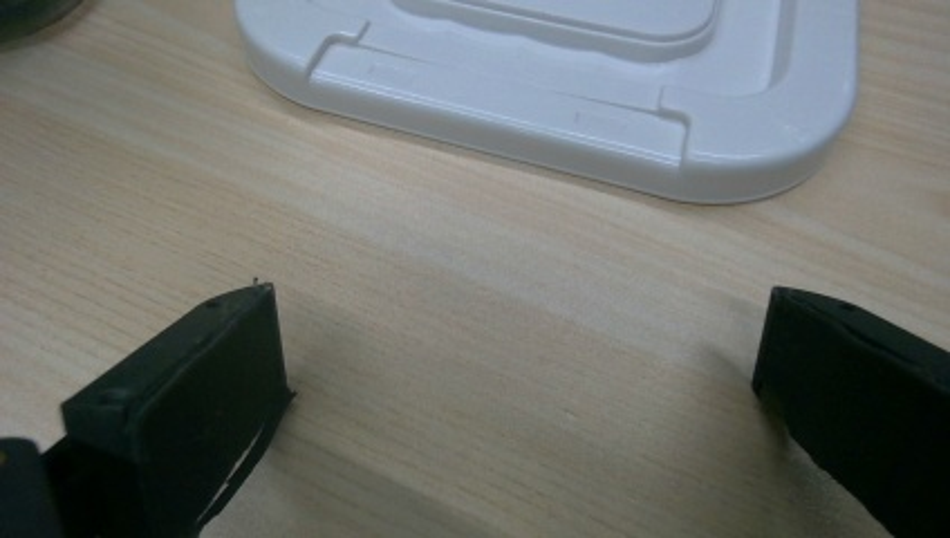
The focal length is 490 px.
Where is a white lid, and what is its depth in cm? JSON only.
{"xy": [677, 99], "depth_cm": 11.5}
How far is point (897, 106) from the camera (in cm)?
13.0
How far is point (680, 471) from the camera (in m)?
0.089
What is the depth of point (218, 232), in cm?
11.4
